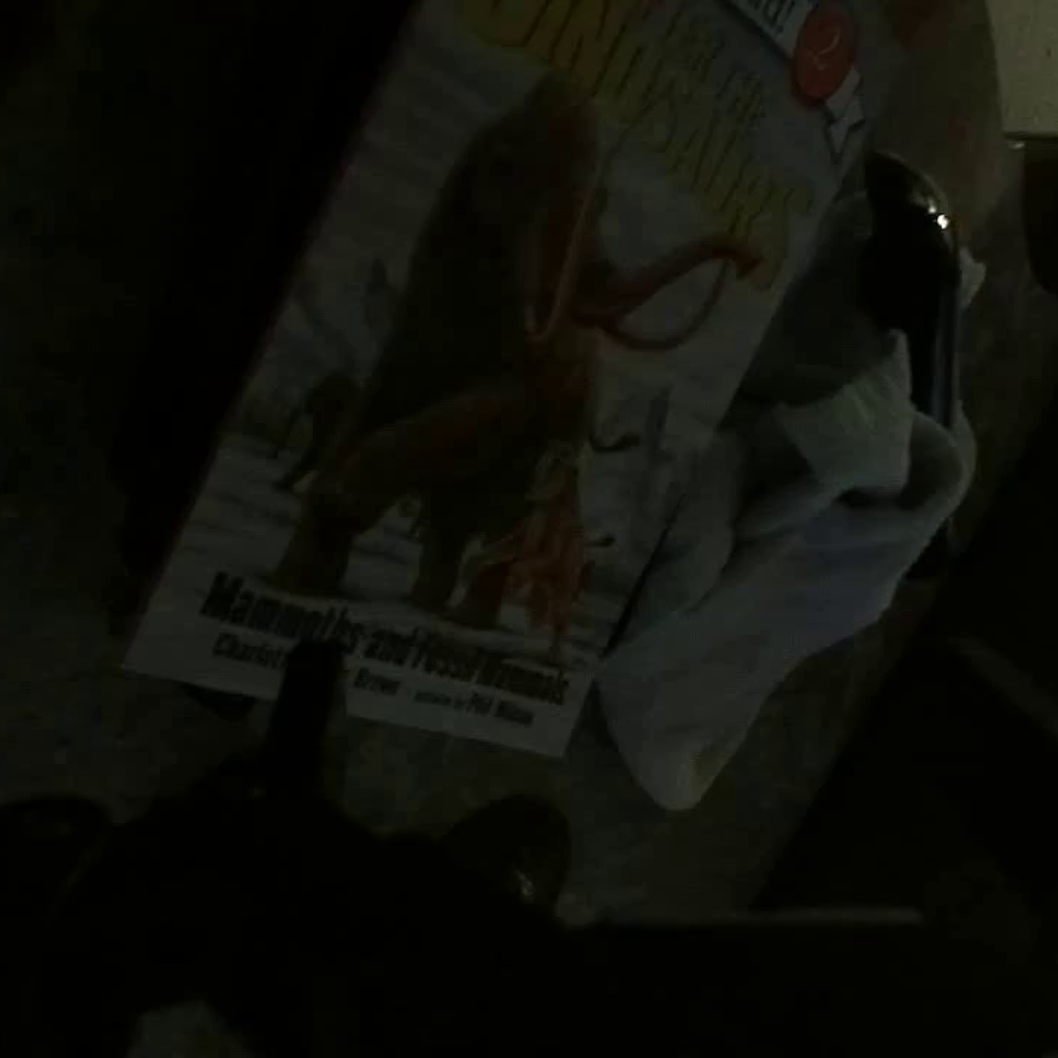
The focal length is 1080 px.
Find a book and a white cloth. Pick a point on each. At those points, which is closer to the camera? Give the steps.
Book: pixel (603, 152), depth ~ 24.9 cm
White cloth: pixel (792, 548), depth ~ 36.5 cm
Comparison: 24.9 < 36.5
Closer to the camera: book
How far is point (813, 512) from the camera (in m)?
0.341
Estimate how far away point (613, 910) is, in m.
0.495
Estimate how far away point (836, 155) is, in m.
0.302
